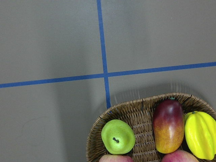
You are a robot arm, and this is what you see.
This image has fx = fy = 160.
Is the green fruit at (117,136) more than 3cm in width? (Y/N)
Y
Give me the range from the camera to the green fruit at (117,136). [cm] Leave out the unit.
31
